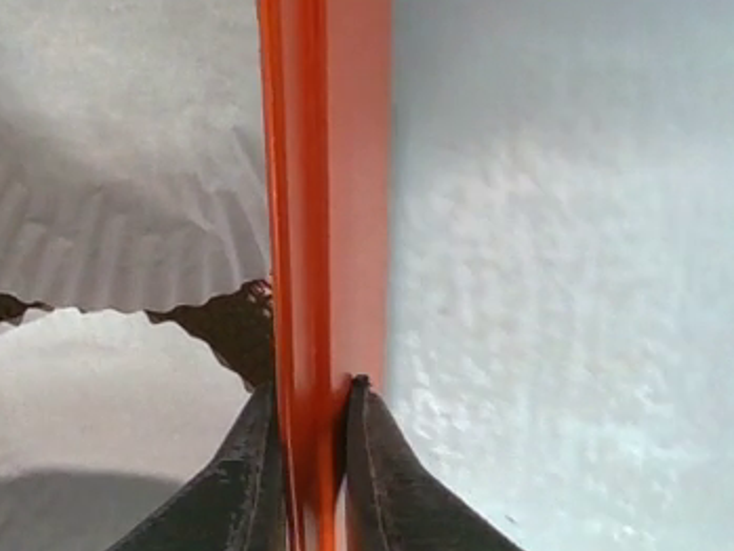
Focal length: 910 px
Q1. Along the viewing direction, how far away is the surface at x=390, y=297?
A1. 18.6 centimeters from the camera.

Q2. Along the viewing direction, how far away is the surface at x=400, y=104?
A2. 16.0 centimeters from the camera.

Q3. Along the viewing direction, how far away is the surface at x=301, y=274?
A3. 11.0 centimeters from the camera.

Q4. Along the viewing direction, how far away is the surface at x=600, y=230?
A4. 17.0 centimeters from the camera.

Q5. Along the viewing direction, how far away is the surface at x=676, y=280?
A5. 17.5 centimeters from the camera.

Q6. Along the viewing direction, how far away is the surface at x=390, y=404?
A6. 20.4 centimeters from the camera.

